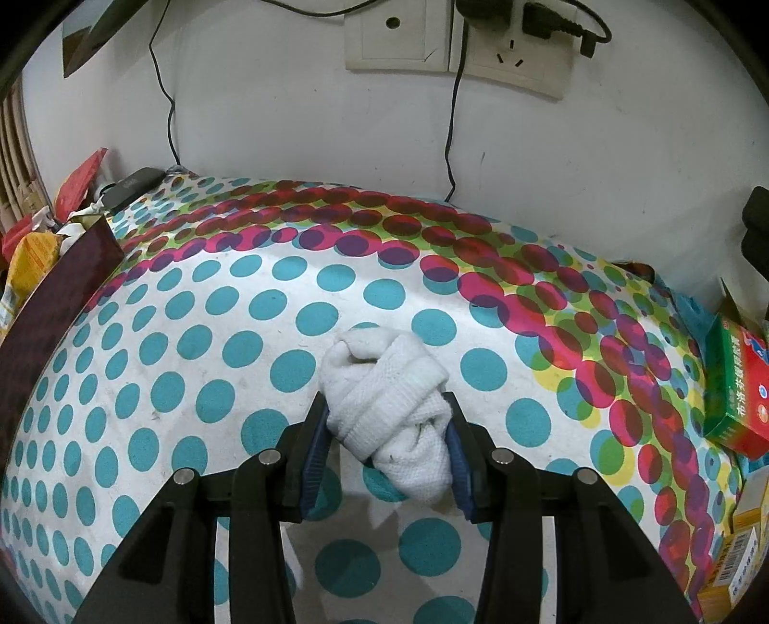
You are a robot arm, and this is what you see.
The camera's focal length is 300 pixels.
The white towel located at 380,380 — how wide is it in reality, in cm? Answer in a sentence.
A gripper closing on the white towel located at 380,380 needs an opening of about 4.1 centimetres.
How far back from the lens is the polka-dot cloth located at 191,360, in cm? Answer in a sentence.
The z-distance from the camera to the polka-dot cloth located at 191,360 is 13.9 centimetres.
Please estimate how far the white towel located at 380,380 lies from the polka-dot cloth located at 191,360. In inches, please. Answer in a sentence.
Going straight from the white towel located at 380,380 to the polka-dot cloth located at 191,360 covers 4.5 inches.
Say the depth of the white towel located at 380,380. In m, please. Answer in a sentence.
The estimated depth of the white towel located at 380,380 from the camera is 0.097 metres.
